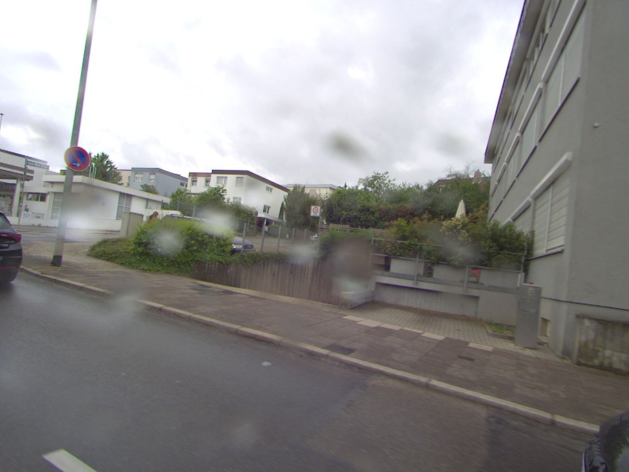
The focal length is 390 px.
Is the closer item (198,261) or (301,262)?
(198,261)

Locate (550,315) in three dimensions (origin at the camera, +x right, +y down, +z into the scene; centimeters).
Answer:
(491, 159, 798)

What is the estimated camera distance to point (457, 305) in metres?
11.2

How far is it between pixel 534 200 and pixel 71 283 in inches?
465

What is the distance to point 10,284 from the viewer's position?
7.12 m

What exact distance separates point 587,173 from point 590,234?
1.03 m

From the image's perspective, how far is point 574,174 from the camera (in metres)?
7.21

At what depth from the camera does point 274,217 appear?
169 feet

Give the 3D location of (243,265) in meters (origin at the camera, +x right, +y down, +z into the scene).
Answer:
(-2.53, 1.02, 13.95)

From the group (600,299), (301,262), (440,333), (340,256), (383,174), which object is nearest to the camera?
(600,299)

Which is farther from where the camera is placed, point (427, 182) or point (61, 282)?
point (427, 182)

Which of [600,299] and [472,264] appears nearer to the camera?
[600,299]

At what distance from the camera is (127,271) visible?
10.8 metres

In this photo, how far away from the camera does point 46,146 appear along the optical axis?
9467 mm

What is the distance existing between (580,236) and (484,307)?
4388mm

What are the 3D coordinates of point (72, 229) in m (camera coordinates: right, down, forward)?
(-15.33, -0.37, 24.80)

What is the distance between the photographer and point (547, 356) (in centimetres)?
684

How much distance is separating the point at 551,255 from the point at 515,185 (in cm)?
769

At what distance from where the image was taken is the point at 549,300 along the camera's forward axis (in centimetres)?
821

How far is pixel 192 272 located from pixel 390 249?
667 centimetres

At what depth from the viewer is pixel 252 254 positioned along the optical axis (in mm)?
14639

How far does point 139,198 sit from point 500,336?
113 ft

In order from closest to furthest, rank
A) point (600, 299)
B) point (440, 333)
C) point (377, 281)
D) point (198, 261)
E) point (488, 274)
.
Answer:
point (600, 299) → point (440, 333) → point (488, 274) → point (377, 281) → point (198, 261)
